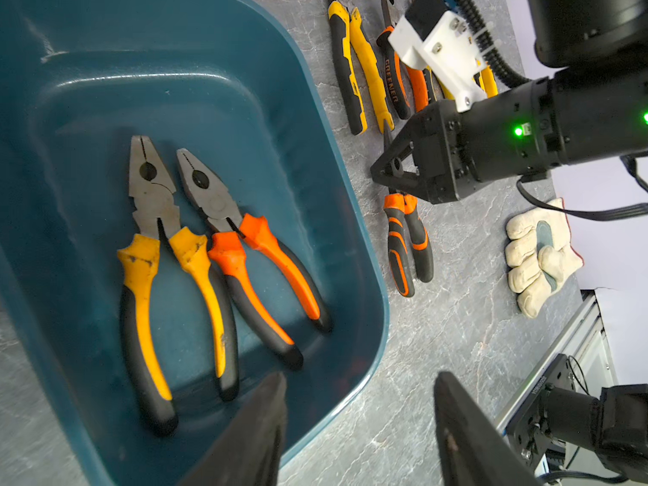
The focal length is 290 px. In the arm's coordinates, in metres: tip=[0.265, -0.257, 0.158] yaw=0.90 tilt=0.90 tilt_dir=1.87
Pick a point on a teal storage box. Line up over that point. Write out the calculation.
Teal storage box: at (81, 60)
Spot straight below the gripper: (355, 388)
Gap right in the picture ≈ -0.109 m
Gap up in the picture ≈ 0.153 m
Picture right, in the arm's axes = (cos(yaw), sin(yaw)) = (cos(0.90), sin(0.90)) = (0.622, 0.783)
Picture up, in the arm's axes = (-sin(yaw), cos(yaw)) = (-0.783, 0.622)
Move = gap right × picture right + gap up × picture up = -0.109 × (0.622, 0.783) + 0.153 × (-0.783, 0.622) = (-0.188, 0.010) m
Target = tip + move = (0.265, -0.257) + (-0.188, 0.010) = (0.077, -0.247) m
Distance to move = √((-0.188)² + 0.010²) = 0.188 m
Lined up to begin with (within 0.02 m)? 0.188 ≥ 0.02, so no
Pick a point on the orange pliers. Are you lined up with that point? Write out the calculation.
Orange pliers: at (232, 226)
Spot straight below the gripper: (355, 388)
Gap right in the picture ≈ -0.016 m
Gap up in the picture ≈ 0.074 m
Picture right, in the arm's axes = (cos(yaw), sin(yaw)) = (cos(0.90), sin(0.90)) = (0.622, 0.783)
Picture up, in the arm's axes = (-sin(yaw), cos(yaw)) = (-0.783, 0.622)
Move = gap right × picture right + gap up × picture up = -0.016 × (0.622, 0.783) + 0.074 × (-0.783, 0.622) = (-0.068, 0.034) m
Target = tip + move = (0.265, -0.257) + (-0.068, 0.034) = (0.197, -0.223) m
Distance to move = √((-0.068)² + 0.034²) = 0.076 m
Lined up (within 0.02 m)? 0.076 ≥ 0.02, so no
